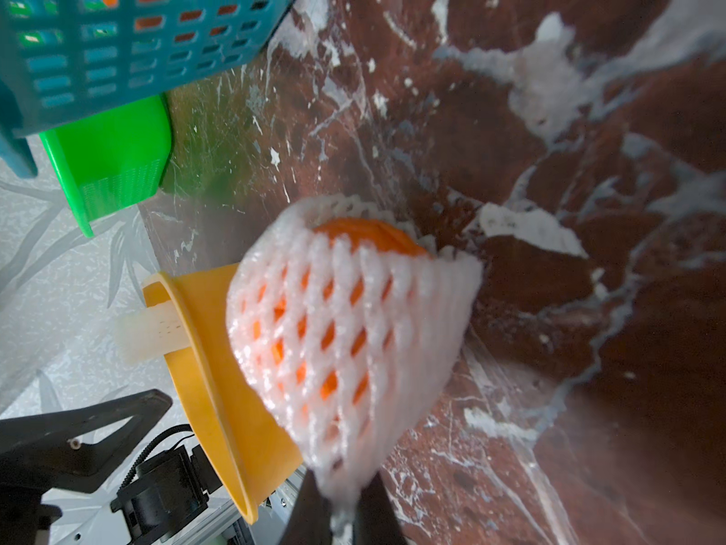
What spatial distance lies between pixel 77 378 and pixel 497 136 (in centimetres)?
79.8

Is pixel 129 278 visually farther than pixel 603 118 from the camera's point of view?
Yes

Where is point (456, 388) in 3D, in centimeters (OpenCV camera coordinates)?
(3.5, 4.2, 12.1)

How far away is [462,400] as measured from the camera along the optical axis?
0.397 ft

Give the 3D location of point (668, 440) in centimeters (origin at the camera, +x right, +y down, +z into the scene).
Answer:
(7.2, 3.7, 7.9)

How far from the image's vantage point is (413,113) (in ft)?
0.332

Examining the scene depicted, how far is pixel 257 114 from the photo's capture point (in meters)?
0.169

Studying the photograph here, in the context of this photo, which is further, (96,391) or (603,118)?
(96,391)

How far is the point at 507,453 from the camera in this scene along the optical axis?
0.113m

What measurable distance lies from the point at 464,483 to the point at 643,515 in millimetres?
60

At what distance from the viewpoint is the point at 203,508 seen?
381 mm

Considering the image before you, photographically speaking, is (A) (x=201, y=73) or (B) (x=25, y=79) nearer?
(B) (x=25, y=79)

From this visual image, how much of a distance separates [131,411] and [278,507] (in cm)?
35.4

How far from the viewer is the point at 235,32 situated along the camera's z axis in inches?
4.56

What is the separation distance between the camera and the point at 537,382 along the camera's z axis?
0.321ft

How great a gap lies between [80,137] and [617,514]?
361mm

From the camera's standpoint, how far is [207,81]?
7.98 inches
